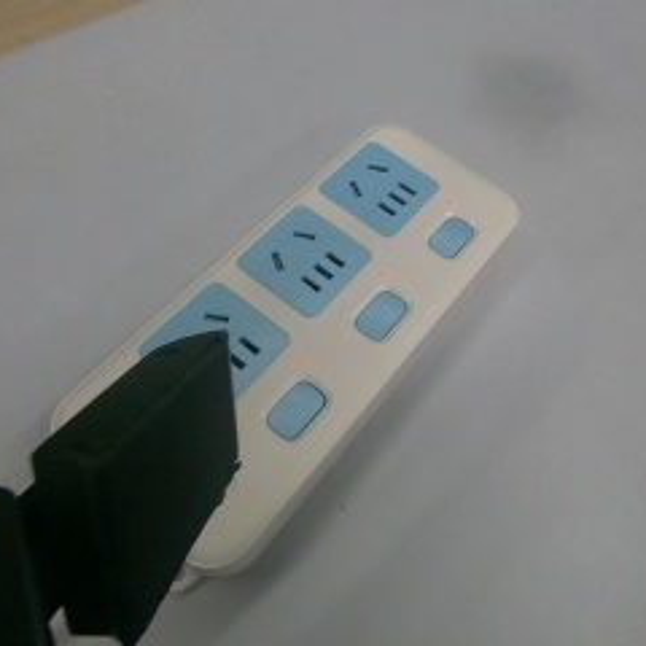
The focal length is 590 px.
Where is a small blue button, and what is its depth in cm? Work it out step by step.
Pixel: (300, 407)
Endpoints: (275, 432), (315, 392)
Size in the image = √((315 − 275)² + (432 − 392)²) = 57 px
True size ≈ 1.7 cm
Depth = focal length × true size / size in the image = 590 × 1.7 / 57 = 17.6 cm
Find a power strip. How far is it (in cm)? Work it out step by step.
Pixel: (335, 292)
Endpoints: (224, 257), (375, 407)
Size in the image = √((375 − 224)² + (407 − 257)²) = 213 px
True size ≈ 7.2 cm
Depth = focal length × true size / size in the image = 590 × 7.2 / 213 = 19.9 cm
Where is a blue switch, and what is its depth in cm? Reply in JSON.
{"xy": [453, 235], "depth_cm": 21.4}
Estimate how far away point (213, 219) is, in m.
0.236
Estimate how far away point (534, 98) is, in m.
0.294
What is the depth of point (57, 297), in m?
0.213
